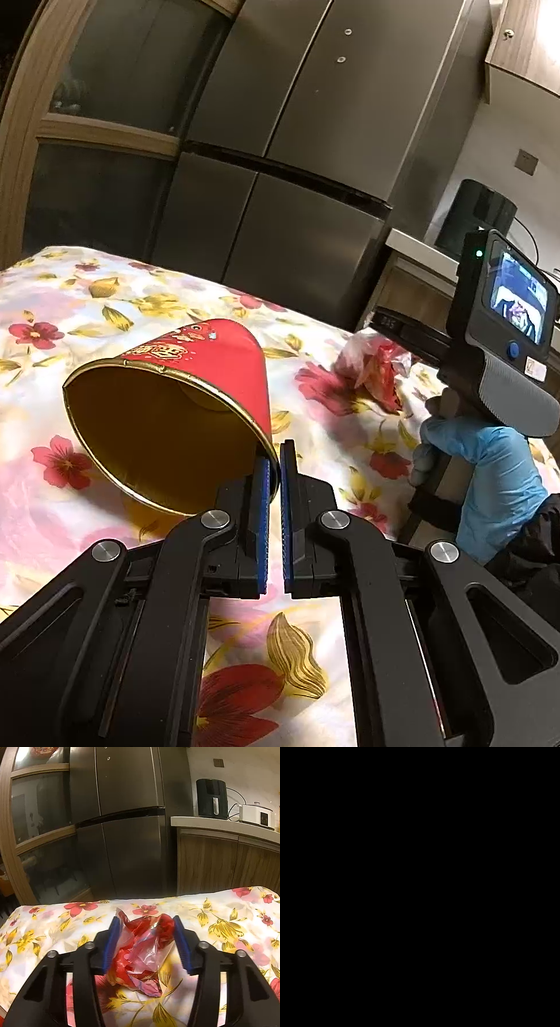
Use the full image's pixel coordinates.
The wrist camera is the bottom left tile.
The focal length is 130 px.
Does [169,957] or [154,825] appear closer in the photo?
[169,957]

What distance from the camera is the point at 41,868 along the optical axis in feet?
2.59

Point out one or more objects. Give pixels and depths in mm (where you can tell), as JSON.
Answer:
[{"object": "steel fridge", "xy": [125, 833], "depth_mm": 639}, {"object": "black air fryer", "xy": [211, 798], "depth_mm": 623}, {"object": "crumpled red plastic bag", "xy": [142, 949], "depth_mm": 102}, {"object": "white cooker", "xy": [256, 814]}, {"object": "kitchen counter", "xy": [243, 827], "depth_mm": 408}, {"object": "floral cloth", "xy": [243, 930], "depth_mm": 165}]

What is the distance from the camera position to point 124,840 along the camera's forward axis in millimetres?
663

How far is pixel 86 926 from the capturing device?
0.21m

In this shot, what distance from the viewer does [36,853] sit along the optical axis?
0.72 meters

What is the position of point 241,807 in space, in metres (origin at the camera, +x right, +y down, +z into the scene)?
(0.650, -0.523, 0.557)

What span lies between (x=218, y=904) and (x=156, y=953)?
0.20 m

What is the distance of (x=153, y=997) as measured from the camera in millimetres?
101

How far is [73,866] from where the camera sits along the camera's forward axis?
104.3 cm

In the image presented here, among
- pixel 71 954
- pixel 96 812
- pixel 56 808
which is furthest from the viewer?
pixel 56 808

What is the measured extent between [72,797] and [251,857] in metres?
1.20

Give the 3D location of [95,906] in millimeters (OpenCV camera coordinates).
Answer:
(-91, 38, 259)

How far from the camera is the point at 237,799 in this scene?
26.17 inches

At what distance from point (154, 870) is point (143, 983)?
585 mm

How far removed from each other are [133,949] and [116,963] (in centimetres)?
2.0

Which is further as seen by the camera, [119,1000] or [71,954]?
[119,1000]

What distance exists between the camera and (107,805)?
24.03 inches
